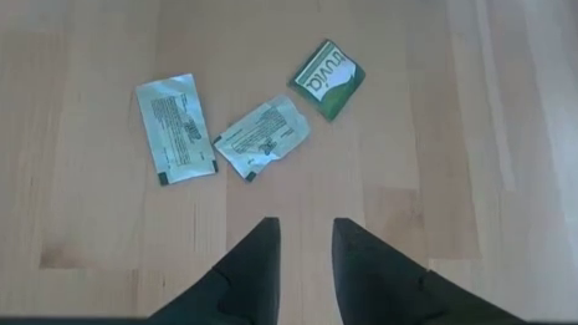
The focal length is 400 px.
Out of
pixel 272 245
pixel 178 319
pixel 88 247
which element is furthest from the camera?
pixel 88 247

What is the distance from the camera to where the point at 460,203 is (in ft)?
0.992

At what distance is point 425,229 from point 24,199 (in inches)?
9.73

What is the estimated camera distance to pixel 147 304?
0.203m

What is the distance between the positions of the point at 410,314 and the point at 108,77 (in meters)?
0.219

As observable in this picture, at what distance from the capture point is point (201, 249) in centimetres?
22.2

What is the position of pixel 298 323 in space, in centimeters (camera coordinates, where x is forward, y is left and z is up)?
(23.1, -0.6, -9.3)

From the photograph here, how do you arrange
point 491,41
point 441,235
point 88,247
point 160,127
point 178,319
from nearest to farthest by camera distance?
point 178,319 → point 88,247 → point 160,127 → point 441,235 → point 491,41

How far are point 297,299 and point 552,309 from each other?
20.8 centimetres

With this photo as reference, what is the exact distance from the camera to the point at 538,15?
15.88 inches

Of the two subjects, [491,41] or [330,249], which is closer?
[330,249]

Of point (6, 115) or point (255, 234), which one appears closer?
point (255, 234)

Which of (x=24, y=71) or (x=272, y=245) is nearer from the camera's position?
(x=272, y=245)

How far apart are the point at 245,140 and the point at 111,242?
9.7cm

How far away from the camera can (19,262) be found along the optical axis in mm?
186

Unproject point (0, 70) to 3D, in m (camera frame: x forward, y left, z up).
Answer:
(0.207, 0.155, 0.049)

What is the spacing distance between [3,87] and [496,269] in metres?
0.338

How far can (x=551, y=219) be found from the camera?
1.094ft

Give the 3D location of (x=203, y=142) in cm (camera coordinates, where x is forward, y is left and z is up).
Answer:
(23.7, 5.1, 1.2)

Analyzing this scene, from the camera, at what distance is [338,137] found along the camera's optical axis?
0.909 ft

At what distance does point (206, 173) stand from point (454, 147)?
193 millimetres

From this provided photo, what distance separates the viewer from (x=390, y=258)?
0.079 metres

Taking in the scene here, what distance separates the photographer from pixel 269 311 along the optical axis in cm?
7.8
